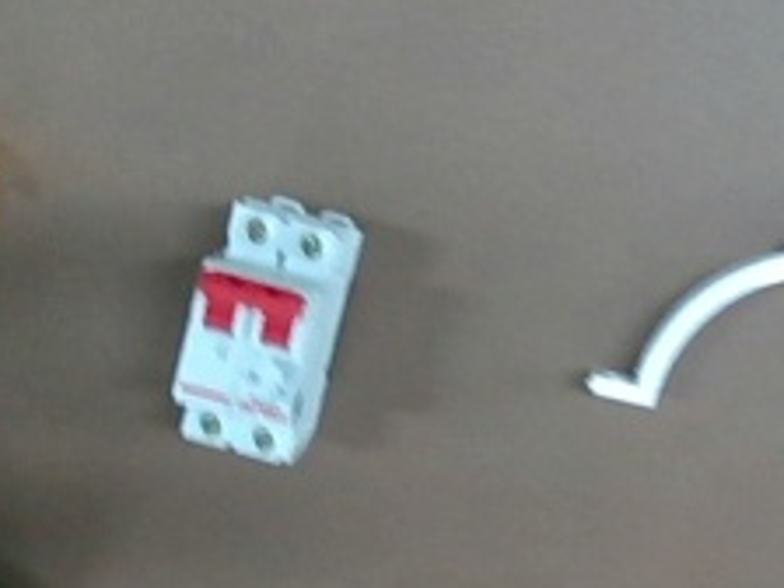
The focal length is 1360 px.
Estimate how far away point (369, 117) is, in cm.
45.9
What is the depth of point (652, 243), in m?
0.466
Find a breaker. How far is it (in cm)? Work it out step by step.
Pixel: (271, 292)
Edges: (232, 450), (294, 202)
Span in the image = sqrt((294 - 232)^2 + (450 - 202)^2) = 256 px
Physical span ≈ 8.2 cm
Distance from the camera = focal length * physical span / span in the image = 1360 * 8.2 / 256 = 43.6 cm
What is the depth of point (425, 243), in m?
0.467
